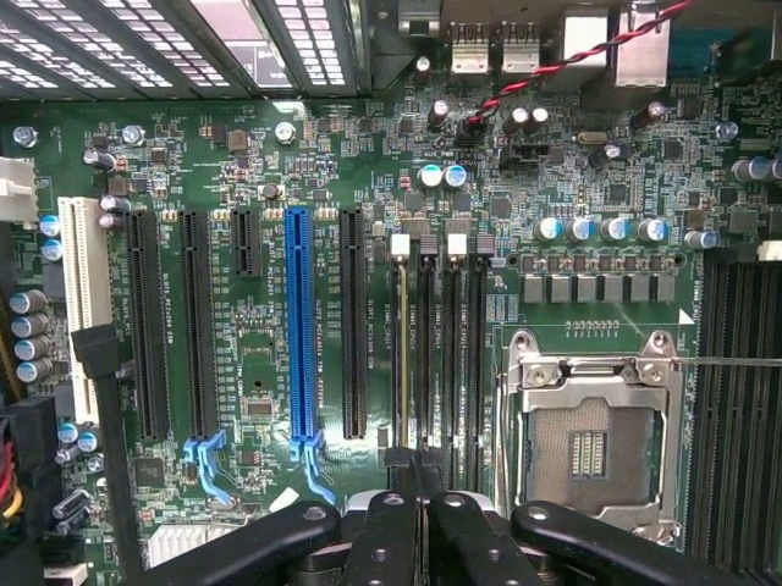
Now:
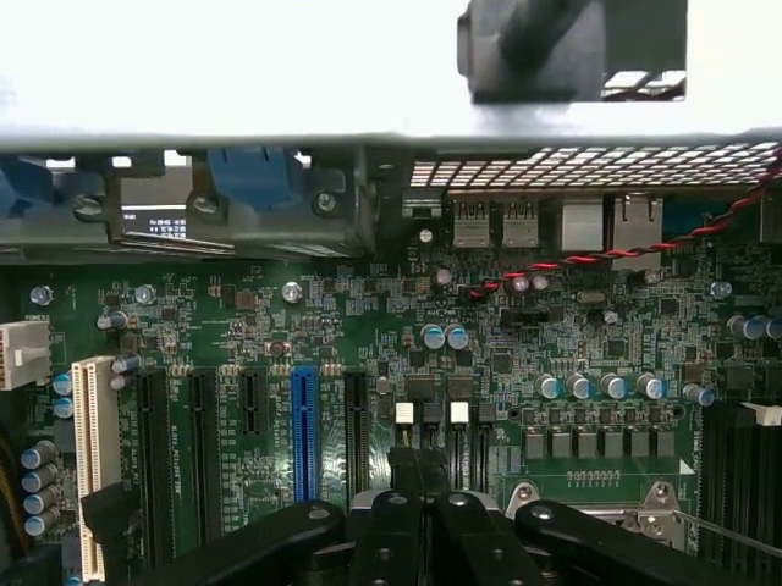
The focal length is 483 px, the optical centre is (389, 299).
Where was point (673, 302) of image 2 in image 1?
[677, 145]
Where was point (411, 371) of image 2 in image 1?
[407, 216]
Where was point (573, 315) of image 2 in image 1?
[574, 158]
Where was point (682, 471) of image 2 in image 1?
[681, 322]
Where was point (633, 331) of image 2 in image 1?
[635, 175]
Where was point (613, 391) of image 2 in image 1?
[614, 231]
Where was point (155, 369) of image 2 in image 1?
[145, 211]
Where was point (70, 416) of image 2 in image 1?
[59, 259]
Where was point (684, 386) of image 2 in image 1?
[686, 233]
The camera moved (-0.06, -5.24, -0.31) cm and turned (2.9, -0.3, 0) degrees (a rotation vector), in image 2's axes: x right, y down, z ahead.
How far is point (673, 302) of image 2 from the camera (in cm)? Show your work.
Same point in image 1: (677, 145)
Lens distortion: small
Without the rotation = (677, 145) rotated by (-2.9, 0.3, 0) degrees = (676, 171)
Parallax in y = 171 - 302 = -131 px
Pixels from centre = 171 - 299 = -128 px
Depth = (focal length * move down - pixels from centre * move ahead) / parallax = (483 * (-5.24) - (-128) * (-0.31)) / (-131) = (-2530.92 - 39.68) / (-131) = -2570.6 / (-131) = 19.6 cm
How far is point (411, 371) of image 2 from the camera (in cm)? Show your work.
Same point in image 1: (407, 216)
Lens distortion: small
Without the rotation = (407, 216) rotated by (-2.9, 0.3, 0) degrees = (409, 241)
Parallax in y = 241 - 371 = -130 px
Pixels from centre = 241 - 299 = -58 px
Depth = (focal length * move down - pixels from centre * move ahead) / parallax = (483 * (-5.24) - (-58) * (-0.31)) / (-130) = (-2530.92 - 17.98) / (-130) = -2548.9 / (-130) = 19.6 cm
